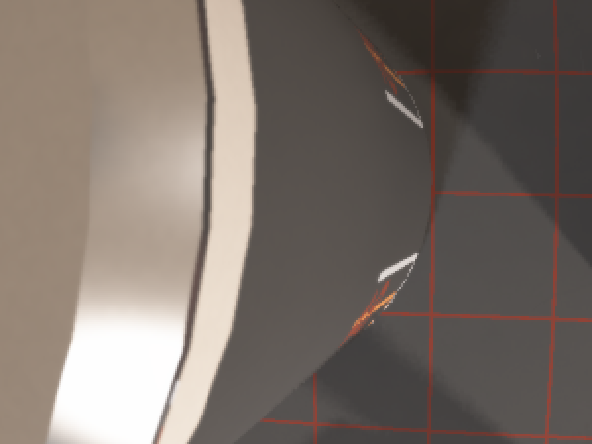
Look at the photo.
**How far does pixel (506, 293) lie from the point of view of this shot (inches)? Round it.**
5 in.

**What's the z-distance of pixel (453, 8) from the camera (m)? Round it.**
0.14 m.

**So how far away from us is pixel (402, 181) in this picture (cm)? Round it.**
10 cm.

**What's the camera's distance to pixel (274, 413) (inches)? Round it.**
6 in.

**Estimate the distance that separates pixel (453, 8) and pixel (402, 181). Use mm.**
54 mm.

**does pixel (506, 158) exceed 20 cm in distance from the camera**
No.

